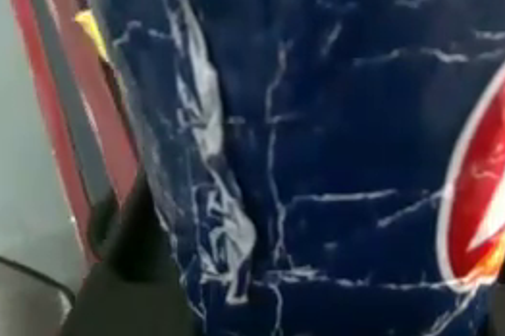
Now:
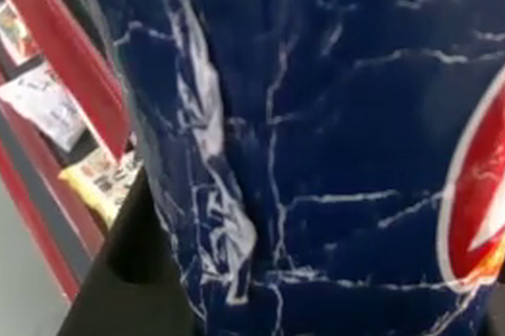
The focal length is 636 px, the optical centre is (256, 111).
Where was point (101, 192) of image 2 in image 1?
hidden
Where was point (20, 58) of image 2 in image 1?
out of view
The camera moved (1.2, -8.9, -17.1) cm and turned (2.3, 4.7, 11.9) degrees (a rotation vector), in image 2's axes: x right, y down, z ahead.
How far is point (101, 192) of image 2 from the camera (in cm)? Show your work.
Match in image 1: hidden, so can't triangulate
Estimated depth ≈ 66.6 cm
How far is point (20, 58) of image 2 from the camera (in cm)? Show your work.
Match in image 1: out of view, so can't triangulate
Estimated depth ≈ 78.3 cm
